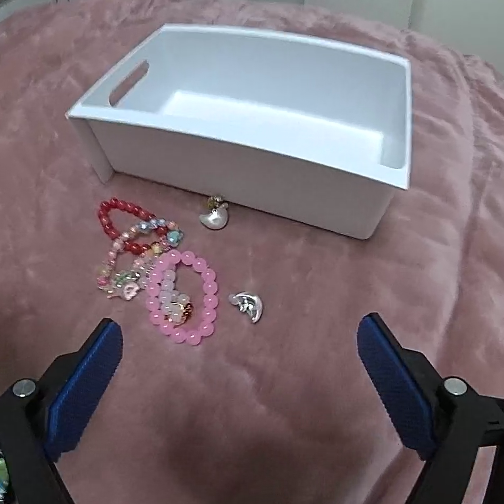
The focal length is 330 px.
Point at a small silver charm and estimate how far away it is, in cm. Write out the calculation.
Position in the image: (248, 303)
Opposite edges: (236, 293), (261, 314)
Span in pixels = √((261 − 236)² + (314 − 293)²) = 33 px
Physical span ≈ 2.5 cm
Depth = focal length × physical span / span in pixels = 330 × 2.5 / 33 = 25.0 cm
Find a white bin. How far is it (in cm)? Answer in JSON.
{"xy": [290, 125], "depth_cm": 36.2}
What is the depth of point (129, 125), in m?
0.249
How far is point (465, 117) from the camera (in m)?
0.339
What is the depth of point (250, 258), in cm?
27.4
